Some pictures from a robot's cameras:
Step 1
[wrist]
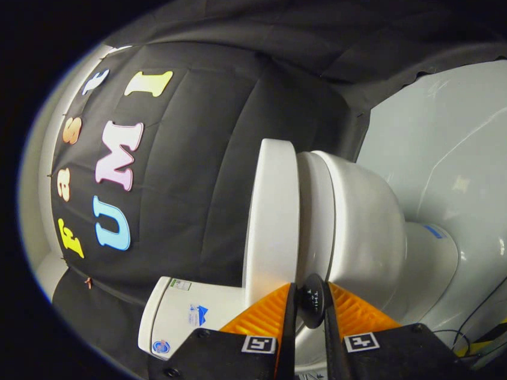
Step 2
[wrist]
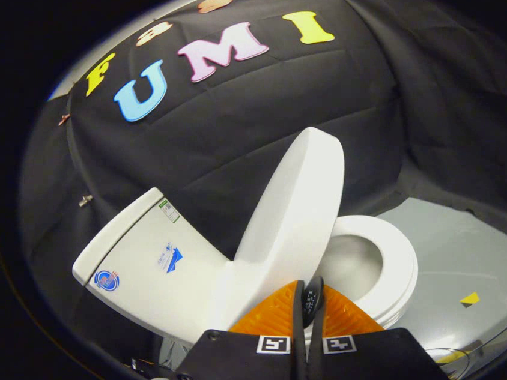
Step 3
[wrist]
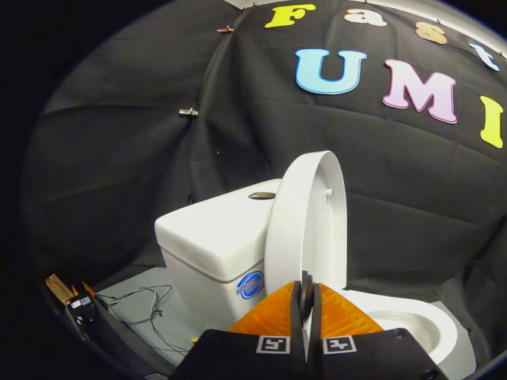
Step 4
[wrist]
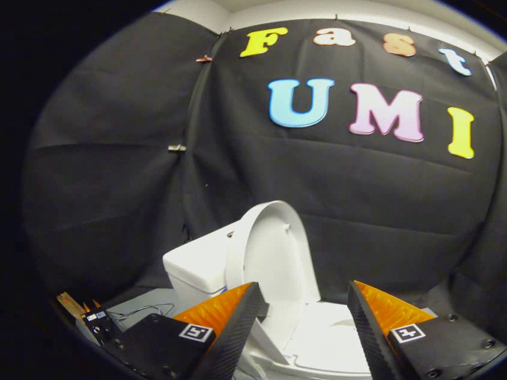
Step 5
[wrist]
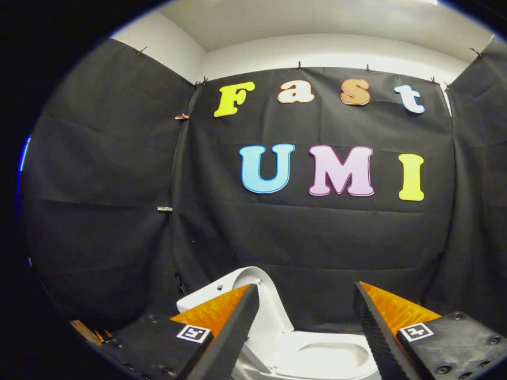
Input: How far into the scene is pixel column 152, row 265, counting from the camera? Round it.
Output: 40 inches
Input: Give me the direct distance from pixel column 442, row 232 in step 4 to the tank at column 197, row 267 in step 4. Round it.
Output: 38 inches
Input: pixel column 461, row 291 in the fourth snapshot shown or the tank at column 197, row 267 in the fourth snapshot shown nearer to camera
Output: The tank at column 197, row 267 in the fourth snapshot shown
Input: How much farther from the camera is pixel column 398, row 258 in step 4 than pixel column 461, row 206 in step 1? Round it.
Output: 20 inches
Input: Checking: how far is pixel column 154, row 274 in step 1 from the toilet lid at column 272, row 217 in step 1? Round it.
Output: 42 inches
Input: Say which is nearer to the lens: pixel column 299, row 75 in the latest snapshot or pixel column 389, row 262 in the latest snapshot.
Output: Pixel column 389, row 262 in the latest snapshot
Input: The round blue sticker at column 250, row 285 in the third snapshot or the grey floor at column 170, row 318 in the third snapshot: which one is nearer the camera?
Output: The round blue sticker
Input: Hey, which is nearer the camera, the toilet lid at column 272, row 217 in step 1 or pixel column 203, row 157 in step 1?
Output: The toilet lid at column 272, row 217 in step 1
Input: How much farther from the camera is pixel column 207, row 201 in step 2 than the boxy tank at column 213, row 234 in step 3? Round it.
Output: 26 inches
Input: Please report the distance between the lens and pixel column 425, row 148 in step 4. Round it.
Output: 23 inches
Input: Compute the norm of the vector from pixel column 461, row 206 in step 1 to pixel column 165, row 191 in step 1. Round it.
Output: 37 inches
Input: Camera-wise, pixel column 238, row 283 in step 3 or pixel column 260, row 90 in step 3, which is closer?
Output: Pixel column 238, row 283 in step 3
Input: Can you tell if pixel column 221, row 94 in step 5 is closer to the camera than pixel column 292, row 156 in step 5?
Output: No
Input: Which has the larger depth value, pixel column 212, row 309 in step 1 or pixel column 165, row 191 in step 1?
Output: Pixel column 165, row 191 in step 1
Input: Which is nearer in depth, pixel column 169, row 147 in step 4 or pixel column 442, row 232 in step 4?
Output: Pixel column 442, row 232 in step 4
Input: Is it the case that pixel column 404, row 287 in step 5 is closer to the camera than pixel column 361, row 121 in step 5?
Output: Yes
